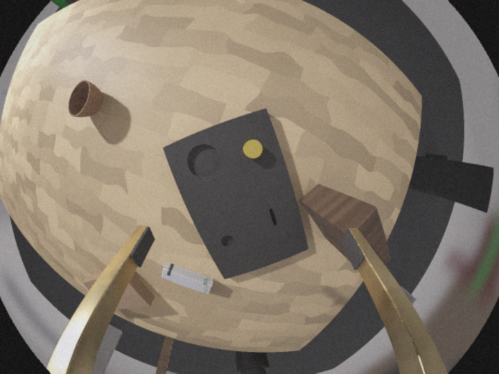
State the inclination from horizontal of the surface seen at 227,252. 0°
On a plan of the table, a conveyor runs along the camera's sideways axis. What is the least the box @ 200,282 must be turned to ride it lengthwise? 23°
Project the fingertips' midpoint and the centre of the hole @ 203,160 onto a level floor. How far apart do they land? 5 centimetres
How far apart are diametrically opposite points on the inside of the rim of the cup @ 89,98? 4 centimetres
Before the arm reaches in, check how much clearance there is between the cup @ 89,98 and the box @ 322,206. 27 centimetres
